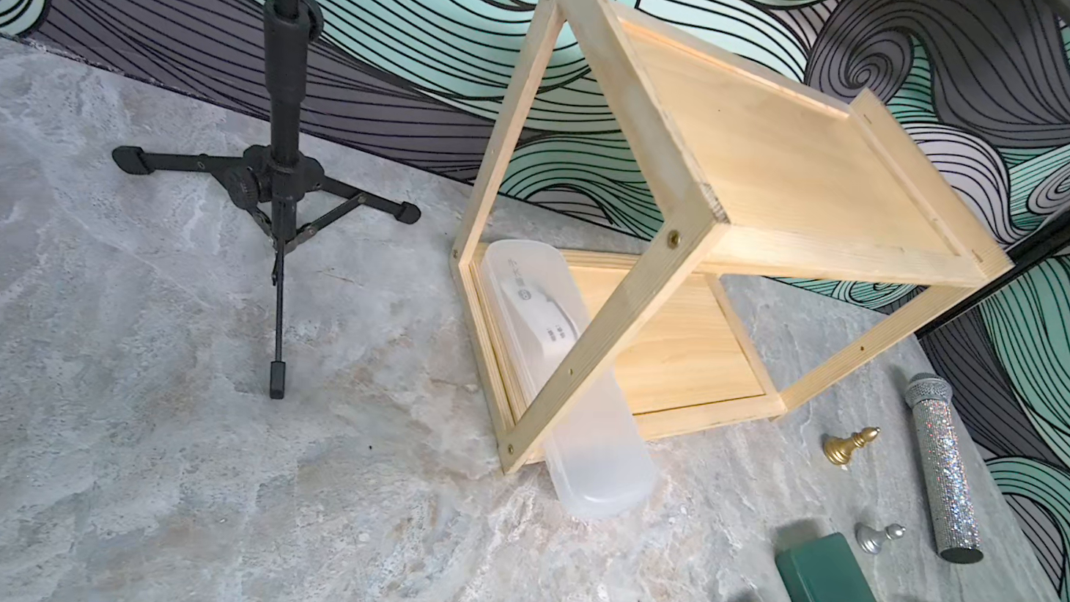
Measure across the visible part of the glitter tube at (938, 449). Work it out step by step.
Real size ≈ 21.9 cm
Endpoints: (924, 374), (960, 563)
Size in the image = √((960 − 924)² + (563 − 374)²) = 192 px
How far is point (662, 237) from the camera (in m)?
0.20
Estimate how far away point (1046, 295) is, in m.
0.71
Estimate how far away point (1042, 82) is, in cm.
51.8
